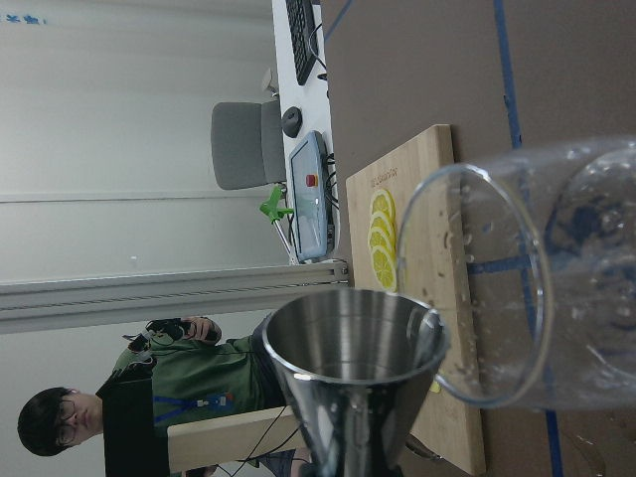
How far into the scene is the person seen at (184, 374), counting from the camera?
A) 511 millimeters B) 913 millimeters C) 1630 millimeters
C
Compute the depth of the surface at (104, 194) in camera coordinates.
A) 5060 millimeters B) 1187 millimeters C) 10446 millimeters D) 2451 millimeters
D
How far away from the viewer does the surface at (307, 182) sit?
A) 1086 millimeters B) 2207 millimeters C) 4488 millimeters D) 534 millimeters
A
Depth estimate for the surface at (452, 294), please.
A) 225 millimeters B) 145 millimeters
A
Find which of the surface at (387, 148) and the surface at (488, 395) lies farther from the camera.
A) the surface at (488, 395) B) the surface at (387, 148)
B
